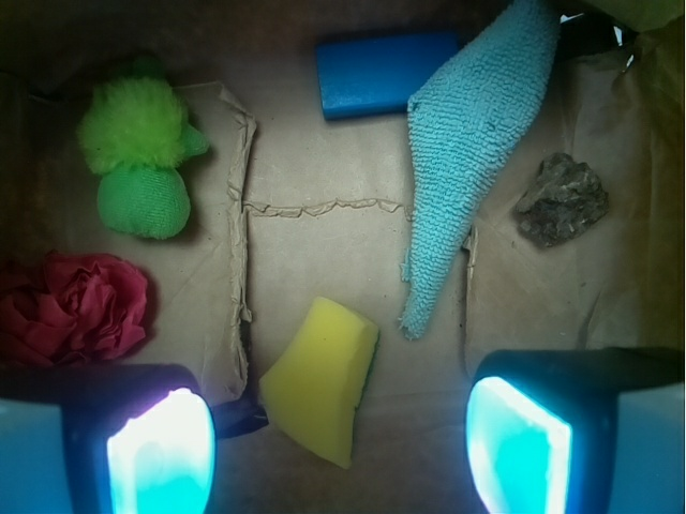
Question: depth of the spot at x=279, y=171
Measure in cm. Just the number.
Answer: 17.0

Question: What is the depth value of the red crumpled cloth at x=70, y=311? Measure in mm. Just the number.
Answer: 143

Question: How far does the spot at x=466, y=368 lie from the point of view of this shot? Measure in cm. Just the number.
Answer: 16.6

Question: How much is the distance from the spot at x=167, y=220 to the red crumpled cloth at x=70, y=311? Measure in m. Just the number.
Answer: 0.057

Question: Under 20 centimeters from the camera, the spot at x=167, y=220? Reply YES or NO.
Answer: YES

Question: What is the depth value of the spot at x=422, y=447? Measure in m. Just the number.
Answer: 0.165

